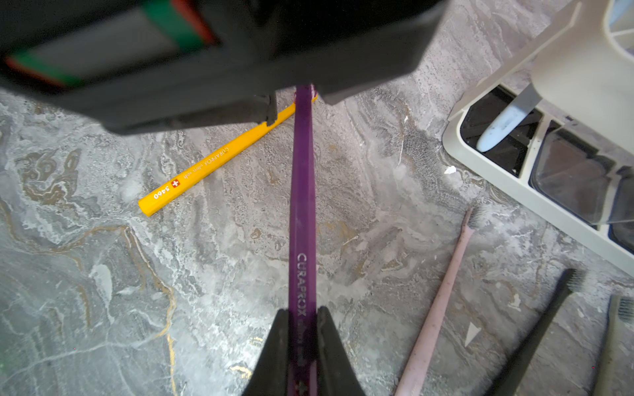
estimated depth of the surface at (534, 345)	7 in.
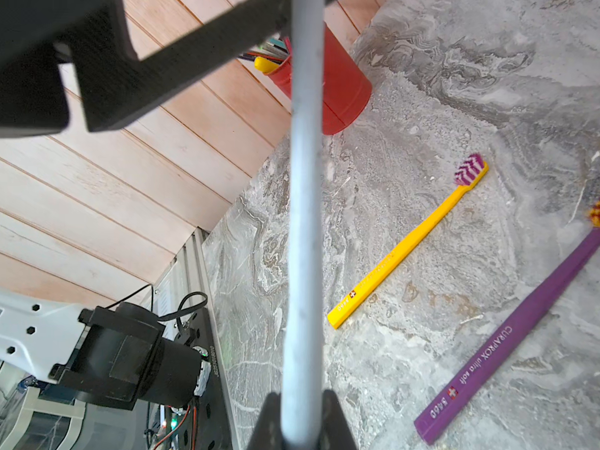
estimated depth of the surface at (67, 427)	23 in.
